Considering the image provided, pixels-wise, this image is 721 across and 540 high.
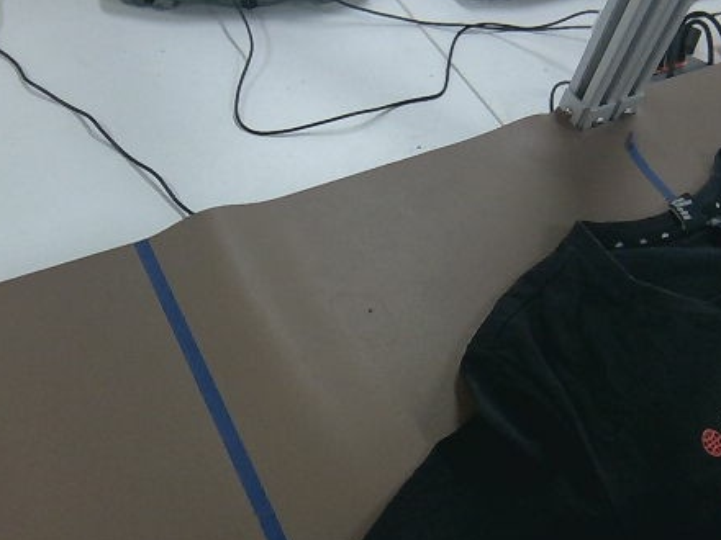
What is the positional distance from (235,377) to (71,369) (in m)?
0.099

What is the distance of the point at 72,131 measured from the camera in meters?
0.718

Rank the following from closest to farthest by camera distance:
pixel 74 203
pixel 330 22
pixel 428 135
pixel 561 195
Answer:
pixel 561 195
pixel 74 203
pixel 428 135
pixel 330 22

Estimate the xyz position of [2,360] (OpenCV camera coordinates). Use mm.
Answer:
(-217, 55, 458)

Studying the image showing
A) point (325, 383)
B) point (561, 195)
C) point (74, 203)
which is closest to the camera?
point (325, 383)

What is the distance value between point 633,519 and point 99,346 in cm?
33.9

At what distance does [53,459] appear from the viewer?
1.401ft

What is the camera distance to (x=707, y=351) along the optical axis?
0.523m

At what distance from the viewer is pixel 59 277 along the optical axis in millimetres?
498

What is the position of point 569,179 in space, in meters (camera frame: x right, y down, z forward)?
(0.166, -0.072, 0.612)

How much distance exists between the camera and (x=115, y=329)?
48.0cm

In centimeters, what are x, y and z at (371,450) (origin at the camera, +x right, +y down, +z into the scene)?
(0.6, 10.9, 45.5)

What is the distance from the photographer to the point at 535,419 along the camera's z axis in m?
0.467

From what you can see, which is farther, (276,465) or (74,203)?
(74,203)

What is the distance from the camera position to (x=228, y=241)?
0.532m

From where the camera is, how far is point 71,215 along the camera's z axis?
0.658m

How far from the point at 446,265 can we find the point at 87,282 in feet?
0.805

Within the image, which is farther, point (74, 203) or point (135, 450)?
point (74, 203)

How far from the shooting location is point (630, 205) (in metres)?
0.604

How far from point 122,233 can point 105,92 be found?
7.19 inches

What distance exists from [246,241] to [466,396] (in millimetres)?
185

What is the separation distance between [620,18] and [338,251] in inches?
10.65

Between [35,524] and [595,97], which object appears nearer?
[35,524]
